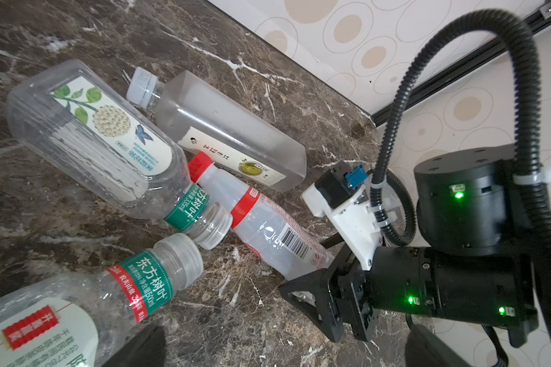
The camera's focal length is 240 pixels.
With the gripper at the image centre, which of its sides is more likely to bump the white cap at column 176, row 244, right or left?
left
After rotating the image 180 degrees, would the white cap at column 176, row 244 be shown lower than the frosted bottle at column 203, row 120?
no
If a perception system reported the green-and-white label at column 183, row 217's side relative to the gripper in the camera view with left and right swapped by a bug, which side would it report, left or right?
right
